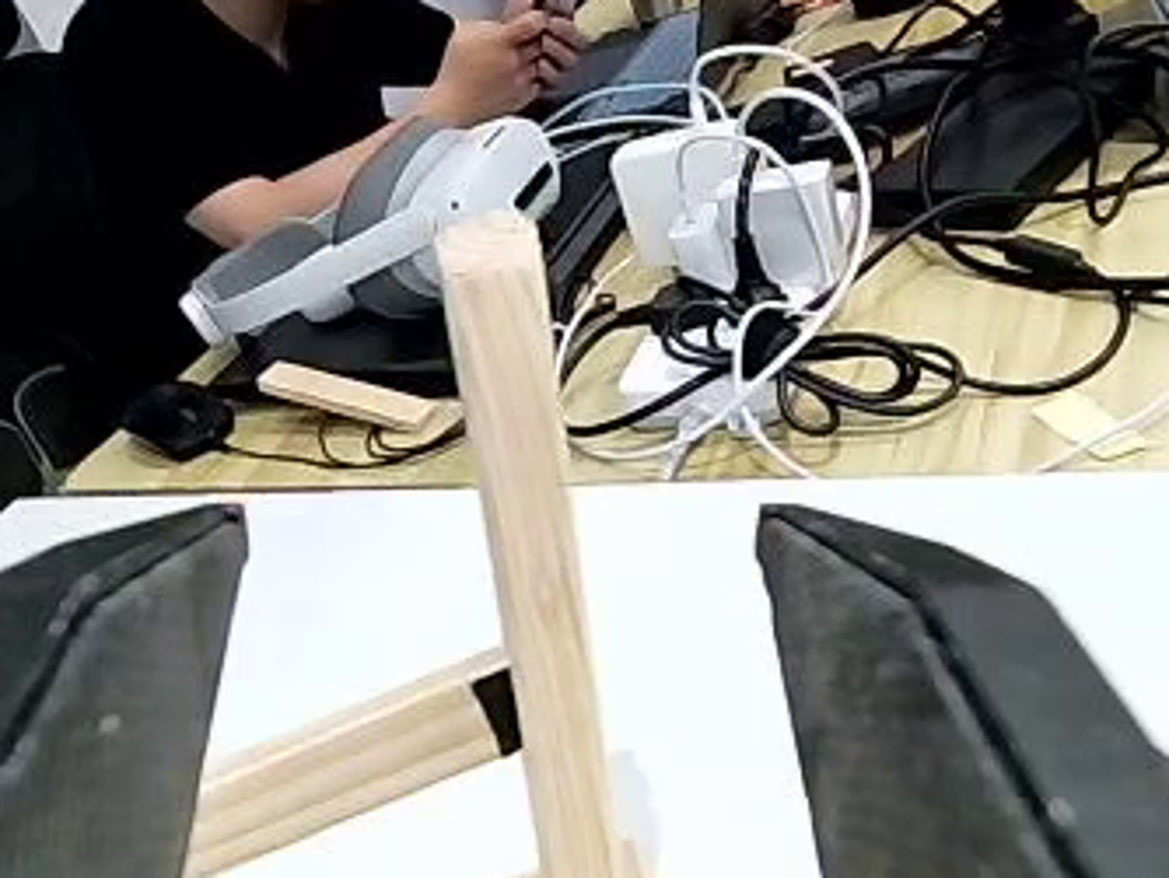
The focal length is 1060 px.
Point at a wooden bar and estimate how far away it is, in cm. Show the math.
Location: (418, 736)
Edge pixels: (326, 721), (362, 808)
Size in pixels = √((362 - 326)² + (808 - 721)²) = 94 px
Actual size ≈ 2.2 cm
Distance = focal length · actual size / size in pixels = 1060 · 2.2 / 94 = 24.8 cm
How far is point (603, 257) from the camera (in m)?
0.663
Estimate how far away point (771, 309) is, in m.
0.496
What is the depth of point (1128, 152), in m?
0.537
